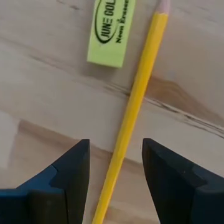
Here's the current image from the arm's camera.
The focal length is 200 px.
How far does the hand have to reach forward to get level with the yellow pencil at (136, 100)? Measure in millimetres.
15 millimetres.
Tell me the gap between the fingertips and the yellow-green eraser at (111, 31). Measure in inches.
2.4 inches.
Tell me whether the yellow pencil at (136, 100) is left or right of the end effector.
Right.
